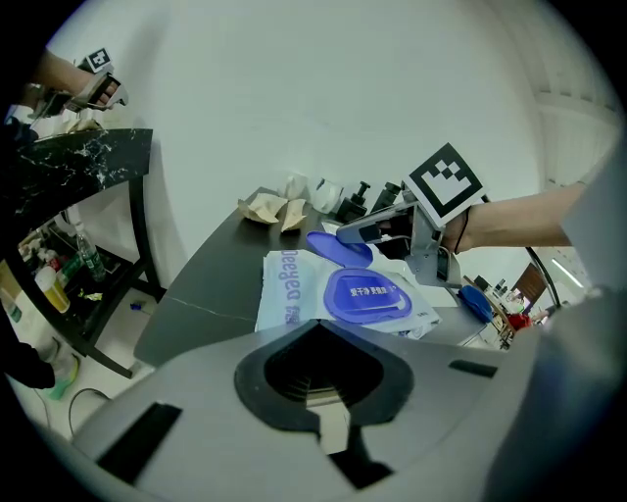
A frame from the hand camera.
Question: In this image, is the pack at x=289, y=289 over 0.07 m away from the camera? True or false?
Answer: true

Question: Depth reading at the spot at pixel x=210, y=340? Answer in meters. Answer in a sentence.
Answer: The camera sees the spot at pixel x=210, y=340 at a depth of 0.07 m.

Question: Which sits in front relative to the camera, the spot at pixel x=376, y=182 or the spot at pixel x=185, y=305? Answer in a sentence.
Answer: In the comparison between the spot at pixel x=376, y=182 and the spot at pixel x=185, y=305, the closer to the camera is the spot at pixel x=185, y=305.

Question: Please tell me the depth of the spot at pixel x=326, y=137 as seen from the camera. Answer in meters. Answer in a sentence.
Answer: The depth at the spot at pixel x=326, y=137 is 0.36 m.

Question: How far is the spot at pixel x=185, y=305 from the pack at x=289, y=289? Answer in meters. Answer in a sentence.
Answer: From the spot at pixel x=185, y=305 to the pack at x=289, y=289 it is 0.08 m.

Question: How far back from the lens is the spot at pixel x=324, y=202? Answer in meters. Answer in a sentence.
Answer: The spot at pixel x=324, y=202 sits 0.40 m from the camera.

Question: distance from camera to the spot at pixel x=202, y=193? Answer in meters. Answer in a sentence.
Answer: The camera is separated from the spot at pixel x=202, y=193 by 0.38 m.

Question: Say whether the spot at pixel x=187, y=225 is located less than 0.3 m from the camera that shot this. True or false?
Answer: false

